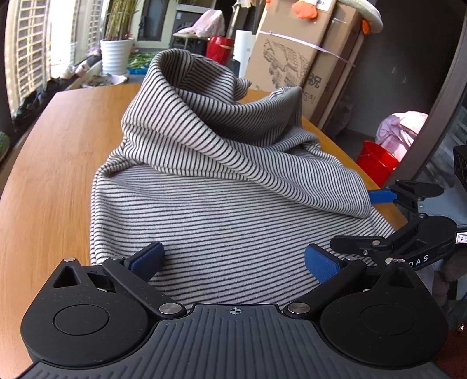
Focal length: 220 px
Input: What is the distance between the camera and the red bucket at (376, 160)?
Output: Roughly 94.7 cm.
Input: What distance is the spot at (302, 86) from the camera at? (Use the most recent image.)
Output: 64.0 cm, roughly.
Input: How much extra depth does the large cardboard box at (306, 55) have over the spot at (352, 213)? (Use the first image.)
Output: The large cardboard box at (306, 55) is 34.2 cm farther back.
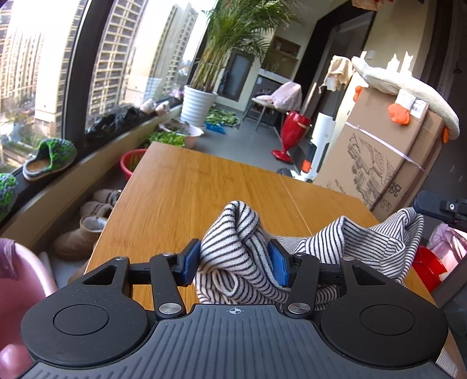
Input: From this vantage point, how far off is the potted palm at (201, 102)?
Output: Close to 185.3 cm.
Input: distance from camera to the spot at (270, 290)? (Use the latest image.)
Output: Its depth is about 12.5 cm.
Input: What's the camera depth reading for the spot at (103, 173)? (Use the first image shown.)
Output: Estimated at 17.2 cm.
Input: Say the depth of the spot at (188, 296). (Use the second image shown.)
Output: The spot at (188, 296) sits about 16.7 cm away.
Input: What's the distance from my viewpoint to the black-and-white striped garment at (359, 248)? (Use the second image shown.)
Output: Maybe 15.0 cm.
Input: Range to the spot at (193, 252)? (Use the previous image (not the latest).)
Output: The camera is 14.6 cm from the spot at (193, 252).
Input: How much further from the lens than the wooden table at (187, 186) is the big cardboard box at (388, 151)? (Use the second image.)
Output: 28.3 cm more distance.
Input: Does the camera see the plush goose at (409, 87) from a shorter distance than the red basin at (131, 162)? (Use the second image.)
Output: yep
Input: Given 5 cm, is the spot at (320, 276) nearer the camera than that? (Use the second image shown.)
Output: nope
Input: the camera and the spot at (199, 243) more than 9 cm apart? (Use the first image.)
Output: yep
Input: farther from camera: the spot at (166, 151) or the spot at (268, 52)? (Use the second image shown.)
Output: I'd go with the spot at (268, 52).
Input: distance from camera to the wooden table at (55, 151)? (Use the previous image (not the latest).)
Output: Around 19.6 cm.
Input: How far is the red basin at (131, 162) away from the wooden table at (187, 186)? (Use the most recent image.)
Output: Looks like 93.2 cm.
